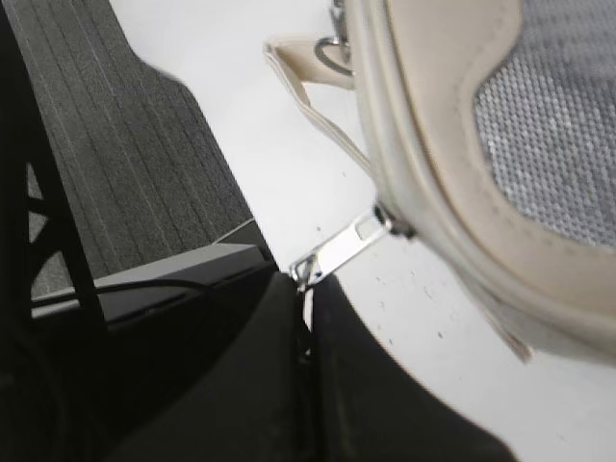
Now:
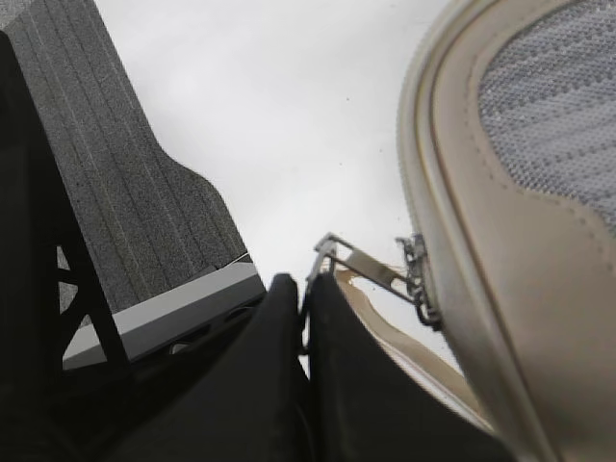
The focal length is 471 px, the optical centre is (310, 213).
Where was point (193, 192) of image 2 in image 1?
[174, 179]
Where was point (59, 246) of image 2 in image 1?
[29, 165]
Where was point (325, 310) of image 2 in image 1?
on the gripper
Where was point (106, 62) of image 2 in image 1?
[90, 51]
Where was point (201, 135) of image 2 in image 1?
[177, 39]
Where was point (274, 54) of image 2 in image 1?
out of view
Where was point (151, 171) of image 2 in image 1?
[132, 159]
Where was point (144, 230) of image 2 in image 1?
[123, 218]
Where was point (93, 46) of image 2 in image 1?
[78, 36]
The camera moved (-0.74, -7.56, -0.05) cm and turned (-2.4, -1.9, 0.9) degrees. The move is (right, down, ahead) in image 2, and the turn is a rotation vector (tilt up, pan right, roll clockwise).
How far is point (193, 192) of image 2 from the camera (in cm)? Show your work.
Same point in image 1: (174, 179)
Lens distortion: small
With the camera's turn undone = (174, 179) rotated by (2.4, 1.9, -0.9) degrees = (190, 162)
Shift in y = 162 - 192 = -30 px
Pixels from centre = 162 - 213 = -51 px
Depth = (focal length × move down - pixels from centre × move ahead) / shift = (471 × (-7.56) - (-51) × (-0.05)) / (-30) = (-3560.76 - 2.55) / (-30) = -3563.31 / (-30) = 118.8 cm
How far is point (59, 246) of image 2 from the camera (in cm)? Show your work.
Same point in image 1: (29, 165)
Lens distortion: small
With the camera's turn undone = (29, 165) rotated by (2.4, 1.9, -0.9) degrees = (48, 150)
Shift in y = 150 - 246 = -96 px
Pixels from centre = 150 - 213 = -63 px
Depth = (focal length × move down - pixels from centre × move ahead) / shift = (471 × (-7.56) - (-63) × (-0.05)) / (-96) = (-3560.76 - 3.15) / (-96) = -3563.91 / (-96) = 37.1 cm
